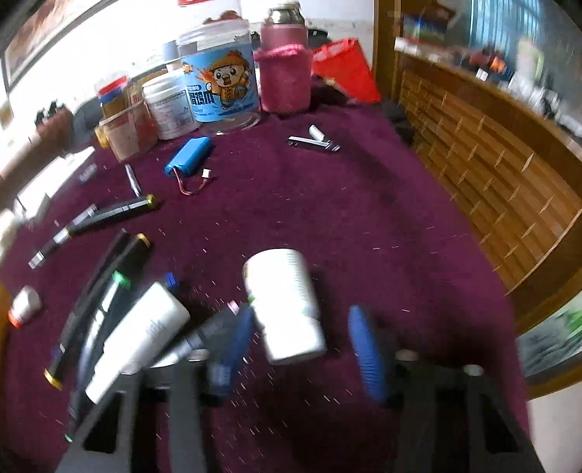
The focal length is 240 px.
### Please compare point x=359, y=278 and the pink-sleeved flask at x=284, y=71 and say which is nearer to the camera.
Of point x=359, y=278 and the pink-sleeved flask at x=284, y=71, nearest the camera position is point x=359, y=278.

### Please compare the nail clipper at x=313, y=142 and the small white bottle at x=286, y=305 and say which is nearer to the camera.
Of the nail clipper at x=313, y=142 and the small white bottle at x=286, y=305, nearest the camera position is the small white bottle.

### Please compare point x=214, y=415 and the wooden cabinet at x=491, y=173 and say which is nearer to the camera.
Of point x=214, y=415 and the wooden cabinet at x=491, y=173, nearest the camera position is point x=214, y=415.

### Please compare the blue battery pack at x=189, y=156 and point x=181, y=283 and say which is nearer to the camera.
Of the blue battery pack at x=189, y=156 and point x=181, y=283, nearest the camera position is point x=181, y=283.

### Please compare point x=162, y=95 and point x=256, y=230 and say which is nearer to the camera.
Of point x=162, y=95 and point x=256, y=230, nearest the camera position is point x=256, y=230.

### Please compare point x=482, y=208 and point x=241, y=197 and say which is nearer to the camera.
Of point x=482, y=208 and point x=241, y=197, nearest the camera position is point x=241, y=197.

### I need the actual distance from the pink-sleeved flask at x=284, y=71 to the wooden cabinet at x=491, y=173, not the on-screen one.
The real-world distance between the pink-sleeved flask at x=284, y=71 and the wooden cabinet at x=491, y=173 is approximately 652mm.

